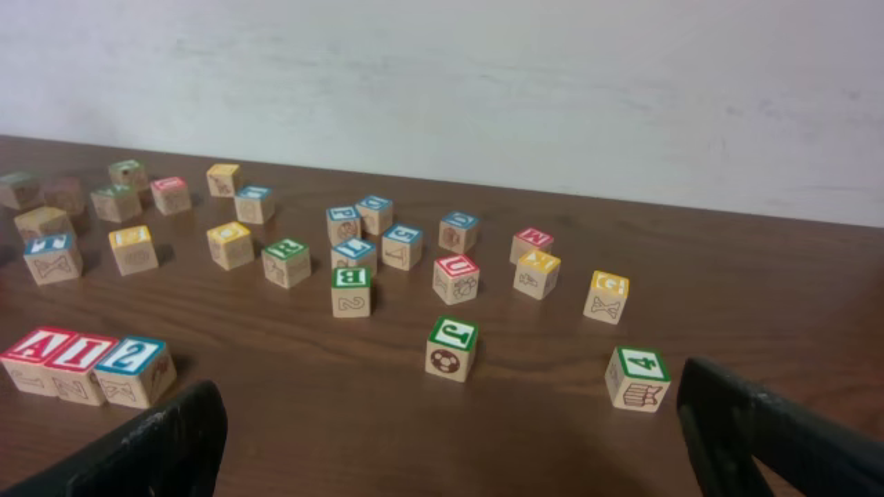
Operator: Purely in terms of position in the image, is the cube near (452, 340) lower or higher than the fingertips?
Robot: higher
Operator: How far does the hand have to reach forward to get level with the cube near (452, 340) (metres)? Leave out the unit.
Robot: 0.186
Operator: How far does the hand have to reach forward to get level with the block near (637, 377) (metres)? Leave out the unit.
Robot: 0.160
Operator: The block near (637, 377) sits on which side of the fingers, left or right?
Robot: right
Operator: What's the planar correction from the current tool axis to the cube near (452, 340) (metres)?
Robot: 0.009 to the right, then 0.118 down
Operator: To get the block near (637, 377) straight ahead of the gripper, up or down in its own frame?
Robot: down
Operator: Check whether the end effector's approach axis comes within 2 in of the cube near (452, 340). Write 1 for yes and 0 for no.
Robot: 0
